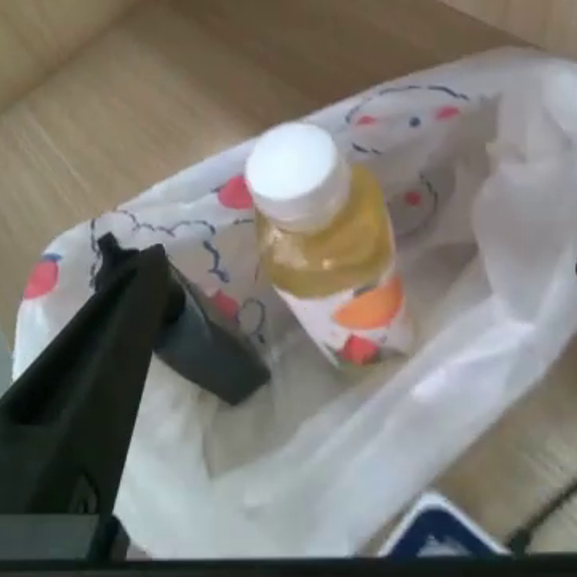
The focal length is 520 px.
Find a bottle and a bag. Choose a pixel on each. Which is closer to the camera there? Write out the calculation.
Bottle: at (326, 246), depth ≈ 20.6 cm
Bag: at (273, 478), depth ≈ 28.8 cm
Comparison: 20.6 < 28.8
Answer: bottle
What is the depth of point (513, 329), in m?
0.247
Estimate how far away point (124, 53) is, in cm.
59.1
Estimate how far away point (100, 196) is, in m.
0.481
